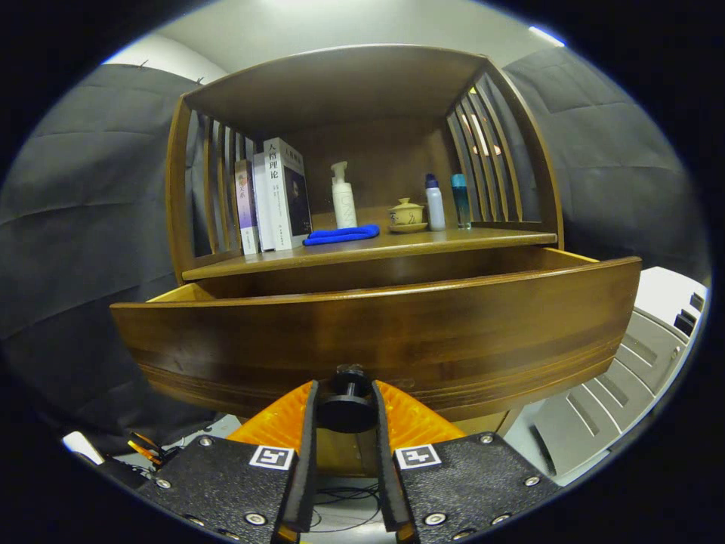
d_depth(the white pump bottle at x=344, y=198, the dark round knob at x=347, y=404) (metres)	0.380
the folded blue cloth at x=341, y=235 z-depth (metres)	0.460
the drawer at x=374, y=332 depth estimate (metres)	0.142
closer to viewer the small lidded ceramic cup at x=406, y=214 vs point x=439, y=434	point x=439, y=434
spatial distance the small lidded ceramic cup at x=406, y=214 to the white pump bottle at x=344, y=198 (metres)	0.133
